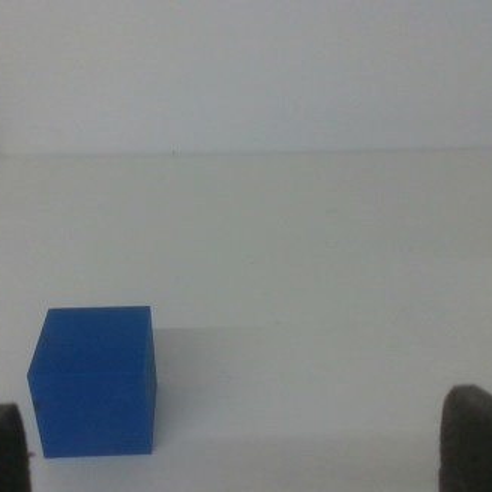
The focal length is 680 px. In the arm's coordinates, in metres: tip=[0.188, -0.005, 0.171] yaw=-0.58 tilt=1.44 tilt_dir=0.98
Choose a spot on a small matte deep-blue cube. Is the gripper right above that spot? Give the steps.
Small matte deep-blue cube: at (93, 380)
Going straight down, the gripper lands: below the picture
Offset right in the picture ~ -0.058 m
Offset up in the picture ~ 0.151 m
Picture right, in the arm's axes = (cos(yaw), sin(yaw)) = (cos(-0.58), sin(-0.58)) = (0.836, -0.548)
Picture up, in the arm's axes = (-sin(yaw), cos(yaw)) = (0.548, 0.836)
Move = offset right * picture right + offset up * picture up = -0.058 * (0.836, -0.548) + 0.151 * (0.548, 0.836) = (0.034, 0.158) m
New position = tip + move = (0.188, -0.005) + (0.034, 0.158) = (0.222, 0.153) m
Length of the move = sqrt(0.034**2 + 0.158**2) = 0.162 m
Lined up (within 0.02 m)? 0.162 >= 0.02, so no
